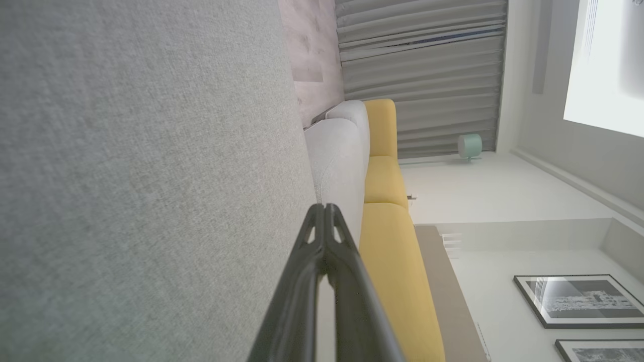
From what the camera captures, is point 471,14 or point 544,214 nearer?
point 544,214

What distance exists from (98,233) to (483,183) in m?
2.94

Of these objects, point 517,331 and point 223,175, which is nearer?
point 223,175

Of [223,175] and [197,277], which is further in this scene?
[223,175]

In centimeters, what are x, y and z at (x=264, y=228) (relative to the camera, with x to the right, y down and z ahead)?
(-5.4, 3.4, 22.8)

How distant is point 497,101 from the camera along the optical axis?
314.5 centimetres

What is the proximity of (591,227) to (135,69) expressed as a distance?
2635 mm

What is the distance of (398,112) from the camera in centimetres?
342.2

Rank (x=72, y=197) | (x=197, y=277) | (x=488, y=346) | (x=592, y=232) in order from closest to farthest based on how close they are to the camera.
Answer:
1. (x=72, y=197)
2. (x=197, y=277)
3. (x=488, y=346)
4. (x=592, y=232)

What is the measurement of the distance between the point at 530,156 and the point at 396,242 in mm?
2767

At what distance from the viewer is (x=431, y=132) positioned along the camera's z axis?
3447mm

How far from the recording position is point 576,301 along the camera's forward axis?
1381 mm

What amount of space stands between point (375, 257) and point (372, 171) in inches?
48.71

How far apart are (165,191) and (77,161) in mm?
42

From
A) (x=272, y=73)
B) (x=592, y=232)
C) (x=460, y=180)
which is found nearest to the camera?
(x=272, y=73)

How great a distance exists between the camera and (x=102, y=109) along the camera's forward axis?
10.4 centimetres

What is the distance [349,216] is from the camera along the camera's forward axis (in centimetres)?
87.9

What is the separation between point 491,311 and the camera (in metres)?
1.45

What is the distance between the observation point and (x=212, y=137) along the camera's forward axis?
0.556 ft

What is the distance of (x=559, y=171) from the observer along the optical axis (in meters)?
2.39

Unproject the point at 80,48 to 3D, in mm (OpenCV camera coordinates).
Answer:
(-102, -61, 96)

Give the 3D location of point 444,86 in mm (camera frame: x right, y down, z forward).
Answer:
(1602, -1392, 3193)

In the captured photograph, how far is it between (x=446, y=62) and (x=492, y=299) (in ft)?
9.40
